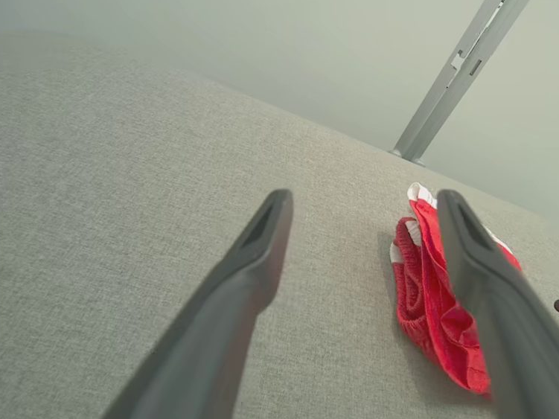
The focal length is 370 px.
- Depth to the point at (x=502, y=179), please. Tell me briefly.
- The point at (x=502, y=179) sits about 80.7 cm away.
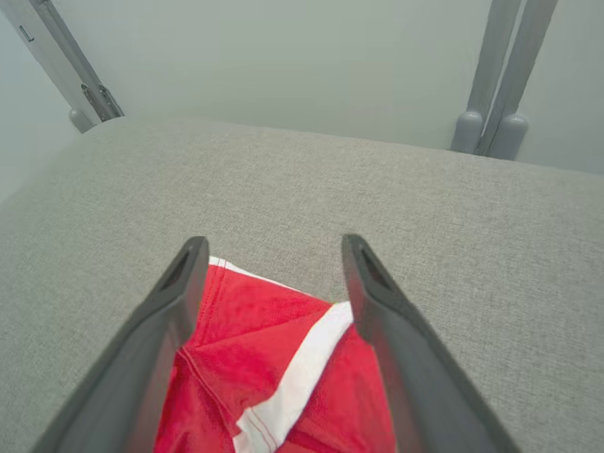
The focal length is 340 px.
- Depth to the point at (x=11, y=372), please. Tell me briefly.
- The point at (x=11, y=372) sits about 27.5 cm away.
